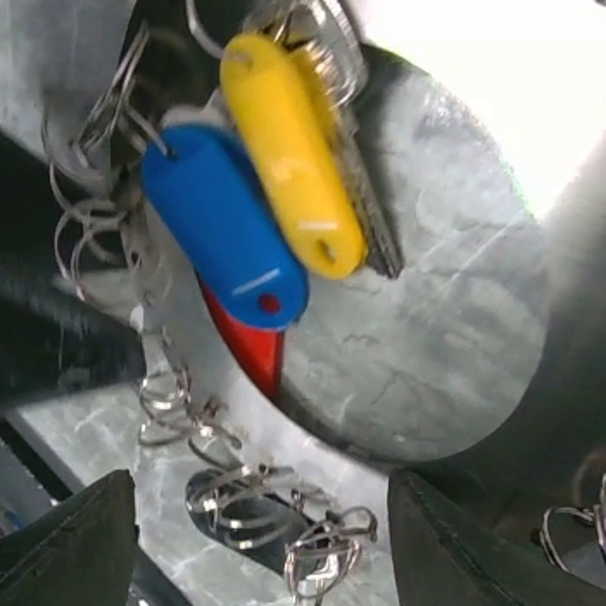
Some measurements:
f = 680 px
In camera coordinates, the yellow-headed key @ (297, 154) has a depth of 0.123 metres.
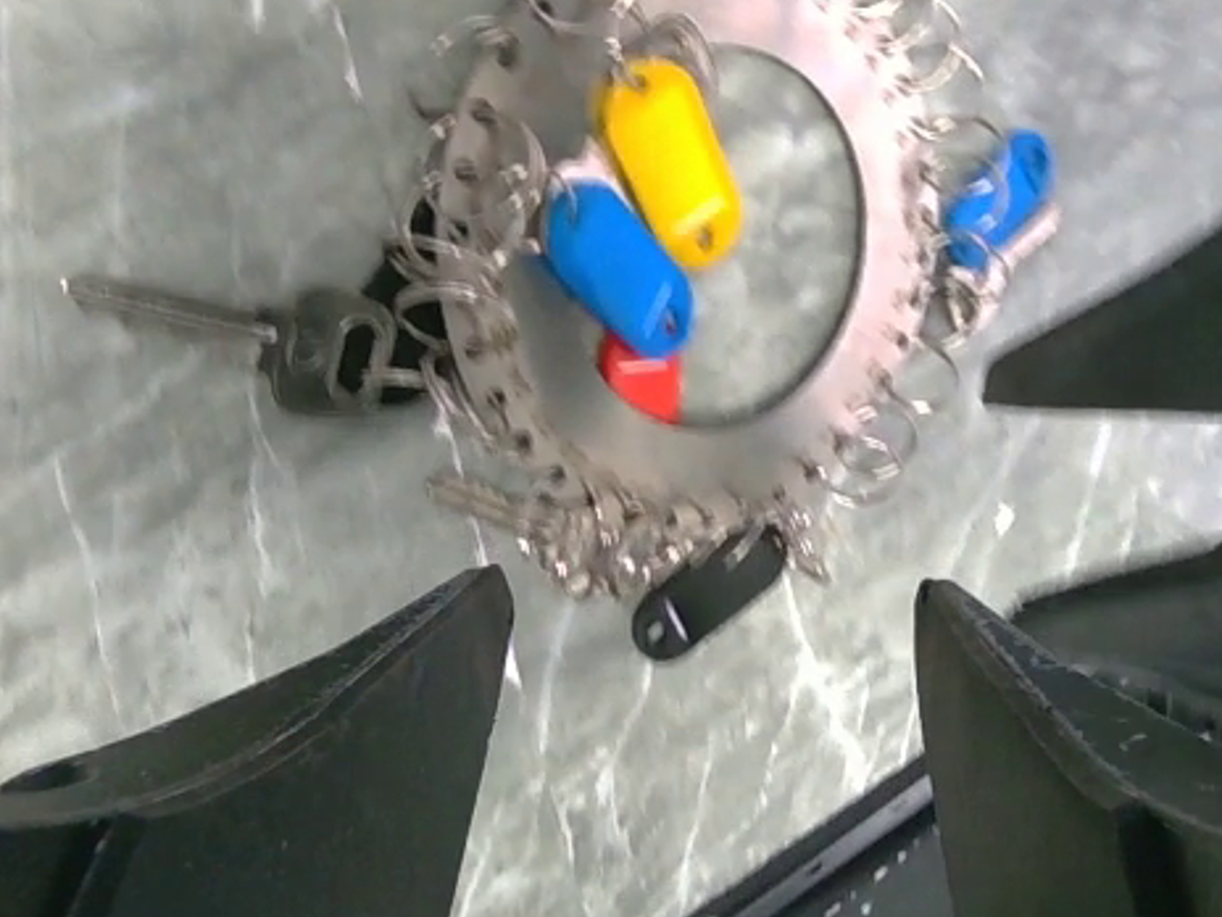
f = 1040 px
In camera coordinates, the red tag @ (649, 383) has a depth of 0.237 metres.
